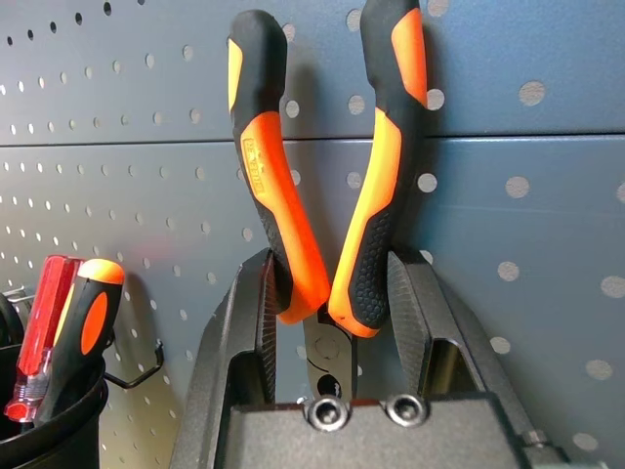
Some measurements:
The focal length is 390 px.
The 3D distance between the point at (444, 46) and the point at (501, 223) comes to 5 cm.
Comparing how far the point at (146, 90) and the point at (93, 138) are from the camera, the nearer is the point at (146, 90).
Of the point at (444, 46) and the point at (96, 161), the shallower in depth is the point at (444, 46).
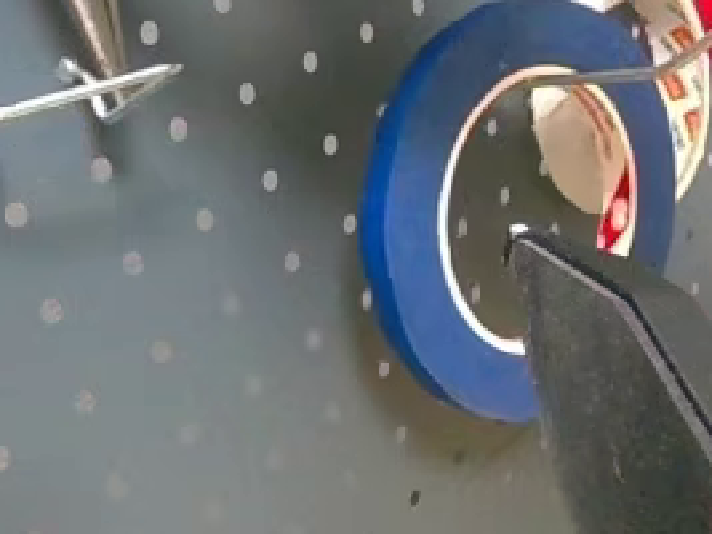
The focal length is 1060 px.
The 3D distance between the point at (108, 54) and the point at (206, 254) comes to 6 cm.
Comparing how far the point at (497, 57) and the point at (206, 254) are from the camera, the nearer is the point at (206, 254).
Of the point at (318, 156) and the point at (108, 54), the shallower in depth is the point at (108, 54).
